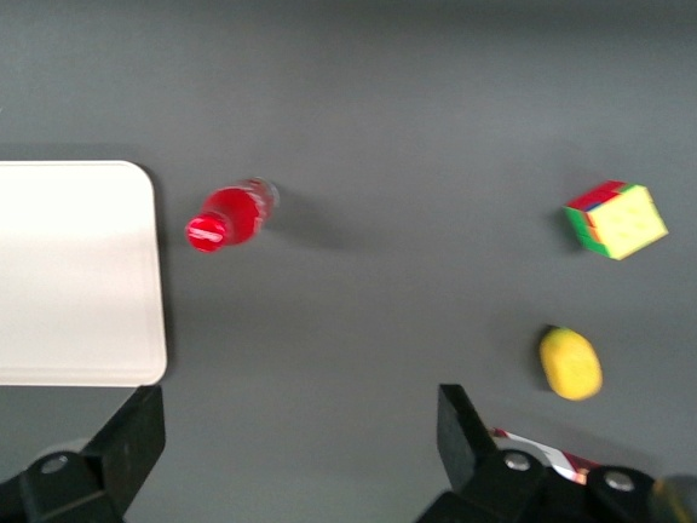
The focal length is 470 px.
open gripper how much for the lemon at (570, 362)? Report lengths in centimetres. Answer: Around 5.5 centimetres.
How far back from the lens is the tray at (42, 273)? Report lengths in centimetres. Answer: Around 52.8 centimetres.
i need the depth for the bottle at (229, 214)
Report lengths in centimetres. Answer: Around 34.8 centimetres.
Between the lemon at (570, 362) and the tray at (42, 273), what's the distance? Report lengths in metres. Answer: Around 0.588 metres.
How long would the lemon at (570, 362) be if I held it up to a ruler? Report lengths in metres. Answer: Around 0.080 metres.
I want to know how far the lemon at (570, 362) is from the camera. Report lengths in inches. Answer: Around 19.2 inches.
